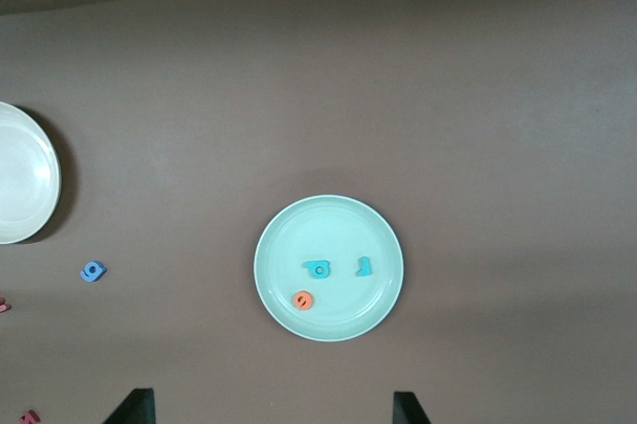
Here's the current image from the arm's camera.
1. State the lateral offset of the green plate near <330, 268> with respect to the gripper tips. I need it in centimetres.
Looks like 5.1 centimetres right.
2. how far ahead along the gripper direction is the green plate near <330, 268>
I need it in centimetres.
Approx. 39.7 centimetres.
